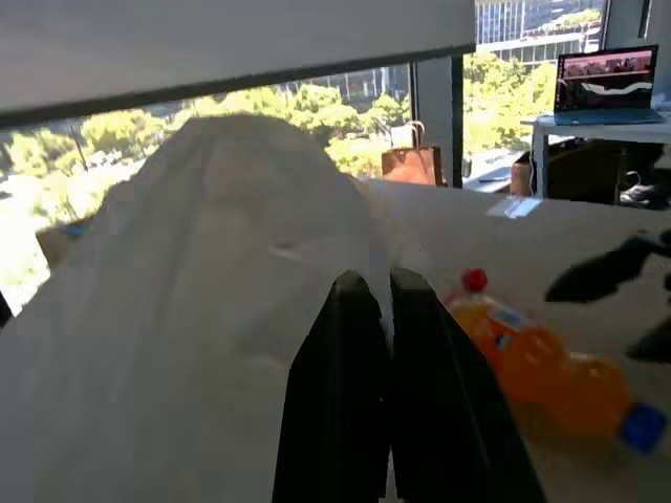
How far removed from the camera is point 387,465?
63 millimetres

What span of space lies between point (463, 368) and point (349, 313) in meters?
0.02

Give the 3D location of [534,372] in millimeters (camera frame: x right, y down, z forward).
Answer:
(141, 85, 291)

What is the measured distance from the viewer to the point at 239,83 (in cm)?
74.5

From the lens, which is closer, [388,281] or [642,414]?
[388,281]

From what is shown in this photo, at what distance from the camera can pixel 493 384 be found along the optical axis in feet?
0.21

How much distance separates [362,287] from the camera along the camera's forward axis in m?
0.08

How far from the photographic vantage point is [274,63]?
78.7 centimetres

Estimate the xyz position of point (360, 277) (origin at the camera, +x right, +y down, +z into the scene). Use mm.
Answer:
(5, 5, 85)

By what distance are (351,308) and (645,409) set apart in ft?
0.92

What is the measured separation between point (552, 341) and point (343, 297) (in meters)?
0.28

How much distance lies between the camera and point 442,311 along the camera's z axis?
76mm

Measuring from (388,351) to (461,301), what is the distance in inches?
14.82

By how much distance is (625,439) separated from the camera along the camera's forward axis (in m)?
0.26

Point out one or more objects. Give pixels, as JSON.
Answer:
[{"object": "bag", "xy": [200, 304]}]

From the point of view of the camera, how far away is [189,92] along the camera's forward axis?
69.5cm
